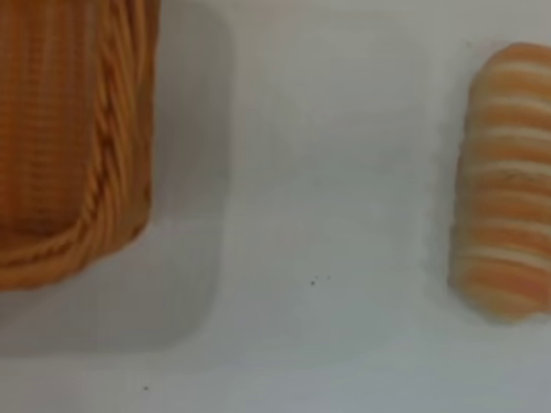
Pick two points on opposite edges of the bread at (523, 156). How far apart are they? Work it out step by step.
Real size ~ 14.4 cm
Edges: (506, 319), (535, 45)
Apparent size = sqrt((535 - 506)**2 + (319 - 45)**2) = 276 px
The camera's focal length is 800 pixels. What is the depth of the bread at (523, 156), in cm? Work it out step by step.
Distance = focal length * real size / apparent size = 800 * 14.4 / 276 = 41.7 cm
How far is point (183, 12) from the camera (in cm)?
46.1
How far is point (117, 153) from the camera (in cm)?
32.7
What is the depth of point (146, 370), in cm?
41.5
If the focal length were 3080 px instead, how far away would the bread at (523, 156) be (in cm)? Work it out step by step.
Distance = focal length * real size / apparent size = 3080 * 14.4 / 276 = 160.7 cm
